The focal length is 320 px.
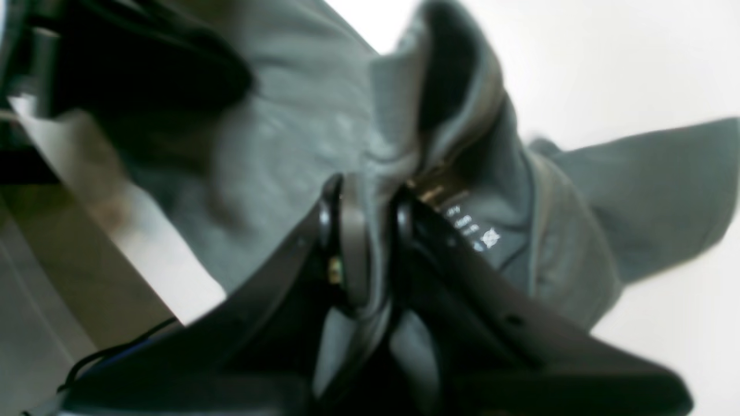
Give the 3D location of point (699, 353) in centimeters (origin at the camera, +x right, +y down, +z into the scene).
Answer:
(18.6, 8.2, 17.6)

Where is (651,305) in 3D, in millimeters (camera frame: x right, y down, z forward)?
(155, 54, 174)

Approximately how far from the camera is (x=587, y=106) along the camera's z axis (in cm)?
16.5

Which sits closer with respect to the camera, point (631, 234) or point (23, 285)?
point (631, 234)

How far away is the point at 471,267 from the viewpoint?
0.071 m

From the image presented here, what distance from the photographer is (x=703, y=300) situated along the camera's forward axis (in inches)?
6.73

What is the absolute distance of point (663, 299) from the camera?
0.173 metres

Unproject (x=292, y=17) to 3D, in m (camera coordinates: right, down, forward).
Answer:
(-0.043, -0.104, 0.172)

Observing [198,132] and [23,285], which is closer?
[198,132]

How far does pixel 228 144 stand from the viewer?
0.187 m

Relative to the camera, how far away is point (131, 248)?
0.226 m

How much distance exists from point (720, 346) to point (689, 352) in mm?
16

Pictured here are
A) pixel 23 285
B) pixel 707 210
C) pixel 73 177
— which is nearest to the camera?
pixel 707 210

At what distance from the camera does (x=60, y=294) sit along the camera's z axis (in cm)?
112.3

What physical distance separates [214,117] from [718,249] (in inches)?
11.13

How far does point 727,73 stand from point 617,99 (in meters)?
0.051

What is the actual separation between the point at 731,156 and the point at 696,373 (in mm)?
125

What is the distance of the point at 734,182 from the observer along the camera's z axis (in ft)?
0.472

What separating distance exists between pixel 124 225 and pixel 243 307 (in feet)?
0.732

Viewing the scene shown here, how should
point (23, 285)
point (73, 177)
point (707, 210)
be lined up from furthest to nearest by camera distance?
point (23, 285), point (73, 177), point (707, 210)

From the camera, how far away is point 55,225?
1.086 meters

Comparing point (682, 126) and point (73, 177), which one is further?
point (73, 177)

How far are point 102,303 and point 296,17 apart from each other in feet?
4.488
